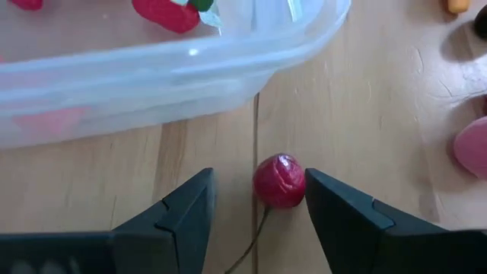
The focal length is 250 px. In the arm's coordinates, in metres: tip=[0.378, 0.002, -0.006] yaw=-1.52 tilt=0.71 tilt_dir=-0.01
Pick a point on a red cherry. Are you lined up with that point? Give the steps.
Red cherry: pixel (279, 181)
Spot straight below the gripper: (266, 177)
Error right in the picture ≈ 0.004 m
Error up in the picture ≈ -0.003 m
Picture right, in the arm's axes = (cos(yaw), sin(yaw)) = (cos(-1.52), sin(-1.52)) = (0.051, -0.999)
Picture up, in the arm's axes = (-sin(yaw), cos(yaw)) = (0.999, 0.051)
Move = error right × picture right + error up × picture up = 0.004 × (0.051, -0.999) + (-0.003) × (0.999, 0.051) = (-0.003, -0.004) m
Goal = tip + move = (0.378, 0.002) + (-0.003, -0.004) = (0.375, -0.002) m
Distance to move = √((-0.003)² + (-0.004)²) = 0.005 m
Lined up (within 0.02 m)? 0.005 < 0.02, so yes
